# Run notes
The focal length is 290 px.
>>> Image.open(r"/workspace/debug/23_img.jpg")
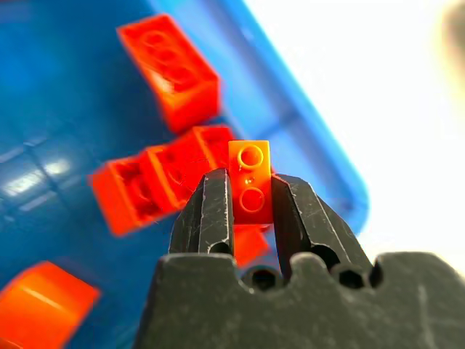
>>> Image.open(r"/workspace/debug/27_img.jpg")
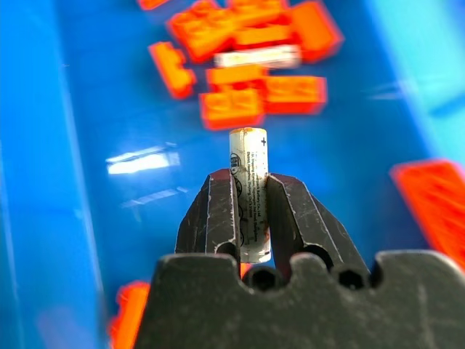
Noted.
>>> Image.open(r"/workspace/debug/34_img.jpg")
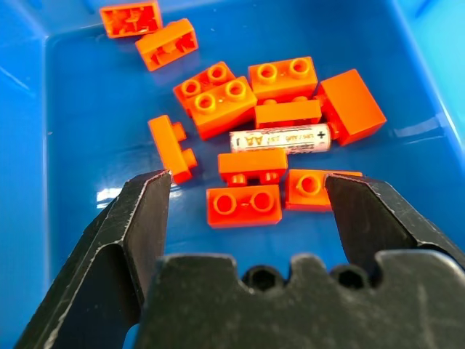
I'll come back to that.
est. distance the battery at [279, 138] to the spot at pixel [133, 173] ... 75 mm
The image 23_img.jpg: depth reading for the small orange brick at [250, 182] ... 107 mm
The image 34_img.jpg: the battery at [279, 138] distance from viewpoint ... 133 mm
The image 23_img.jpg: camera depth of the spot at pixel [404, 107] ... 199 mm
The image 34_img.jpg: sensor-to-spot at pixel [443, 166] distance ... 132 mm
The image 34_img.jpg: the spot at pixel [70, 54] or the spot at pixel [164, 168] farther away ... the spot at pixel [70, 54]
